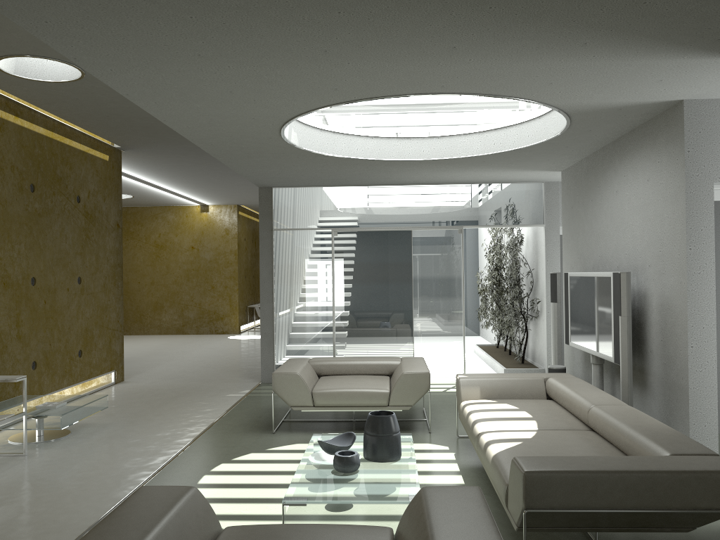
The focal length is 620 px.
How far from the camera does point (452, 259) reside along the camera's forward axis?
8.45 m

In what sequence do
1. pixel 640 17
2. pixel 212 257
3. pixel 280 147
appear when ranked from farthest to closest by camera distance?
1. pixel 212 257
2. pixel 280 147
3. pixel 640 17

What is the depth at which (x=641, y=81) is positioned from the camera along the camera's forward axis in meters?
4.04

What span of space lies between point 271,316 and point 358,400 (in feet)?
10.3

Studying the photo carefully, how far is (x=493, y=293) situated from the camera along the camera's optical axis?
413 inches

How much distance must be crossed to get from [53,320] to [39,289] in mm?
460

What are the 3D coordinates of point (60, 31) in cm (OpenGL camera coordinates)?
(-148, 118, -308)

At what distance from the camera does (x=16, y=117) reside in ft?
21.0

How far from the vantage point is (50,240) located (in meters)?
7.03

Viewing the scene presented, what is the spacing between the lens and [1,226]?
6127 mm

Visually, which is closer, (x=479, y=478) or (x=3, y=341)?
(x=479, y=478)

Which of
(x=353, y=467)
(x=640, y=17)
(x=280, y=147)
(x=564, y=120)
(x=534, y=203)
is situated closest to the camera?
(x=640, y=17)

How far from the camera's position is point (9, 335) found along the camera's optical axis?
6.24m

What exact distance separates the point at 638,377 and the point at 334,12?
13.5 feet

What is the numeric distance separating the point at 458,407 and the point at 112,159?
6.02m

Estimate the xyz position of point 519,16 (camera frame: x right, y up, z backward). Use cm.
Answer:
(77, 121, -298)

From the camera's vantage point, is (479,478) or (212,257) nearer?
(479,478)

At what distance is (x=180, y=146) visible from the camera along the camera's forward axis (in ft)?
28.6

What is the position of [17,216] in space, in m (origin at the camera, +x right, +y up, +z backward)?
(-3.52, 0.55, -6.40)

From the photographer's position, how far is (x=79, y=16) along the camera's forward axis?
2912 mm

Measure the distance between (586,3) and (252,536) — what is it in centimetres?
274

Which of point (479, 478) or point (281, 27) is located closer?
point (281, 27)

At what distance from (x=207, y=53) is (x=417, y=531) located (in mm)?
2640
